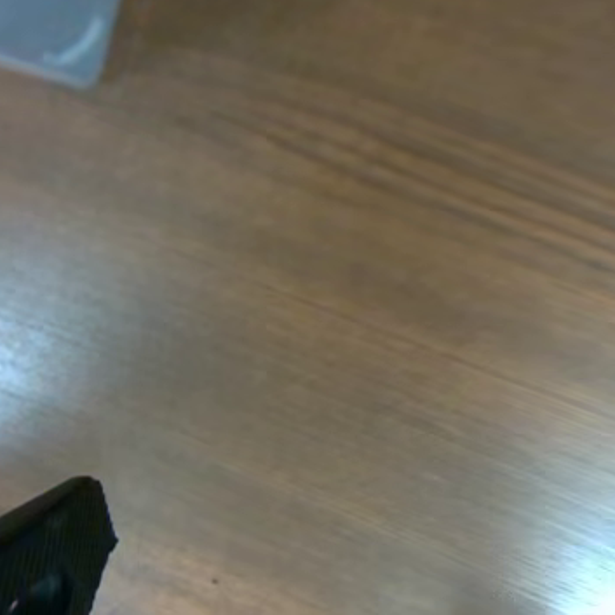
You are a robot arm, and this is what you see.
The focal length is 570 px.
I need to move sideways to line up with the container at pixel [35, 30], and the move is 6 inches to the left.
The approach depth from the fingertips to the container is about 8 inches.
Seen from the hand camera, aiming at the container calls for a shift up.
